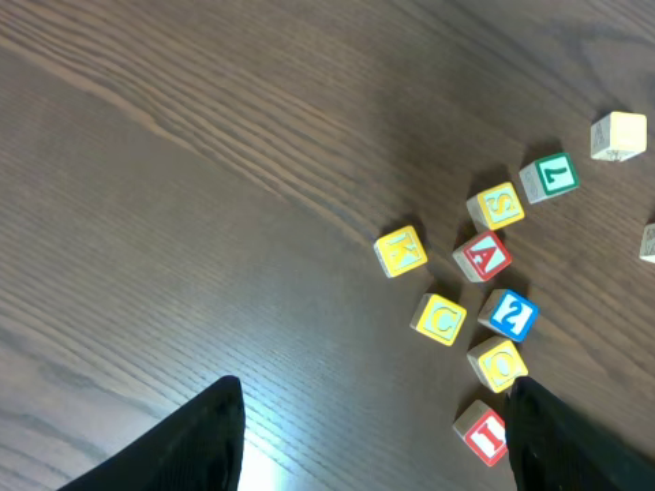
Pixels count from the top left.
Q1. Range to the surface at x=302, y=86?
(A) 37 centimeters
(B) 76 centimeters
A1. A

Q2. Depth to the surface at x=584, y=192, please.
(A) 36 centimeters
(B) 17 centimeters
(C) 73 centimeters
A2. A

Q3. camera to the surface at x=564, y=138 distance pls
(A) 36 centimeters
(B) 21 centimeters
A3. A

Q4. Can you tell how far the surface at x=622, y=150 is from the camera?
(A) 16 centimeters
(B) 33 centimeters
(C) 8 centimeters
(D) 68 centimeters
A4. B

Q5. From the viewpoint of this shot, is the surface at x=8, y=202 under 20 centimeters away?
(A) No
(B) Yes
A5. A

Q6. Depth estimate for the surface at x=601, y=250, please.
(A) 10 centimeters
(B) 19 centimeters
(C) 35 centimeters
A6. C

Q7. depth from camera for the surface at x=7, y=94
(A) 25 centimeters
(B) 38 centimeters
(C) 56 centimeters
(D) 17 centimeters
A7. B

Q8. how far between the surface at x=564, y=138 and the surface at x=601, y=250
(A) 21 centimeters
(B) 10 centimeters
A8. B

